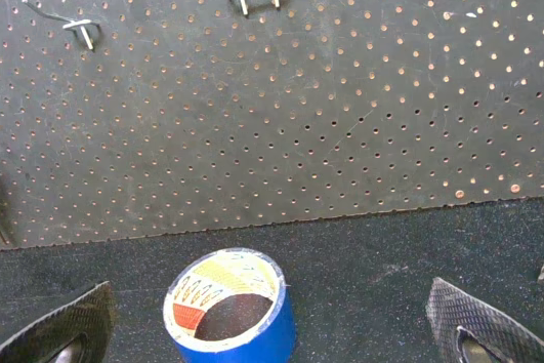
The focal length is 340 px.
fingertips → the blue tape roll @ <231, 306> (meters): 0.21
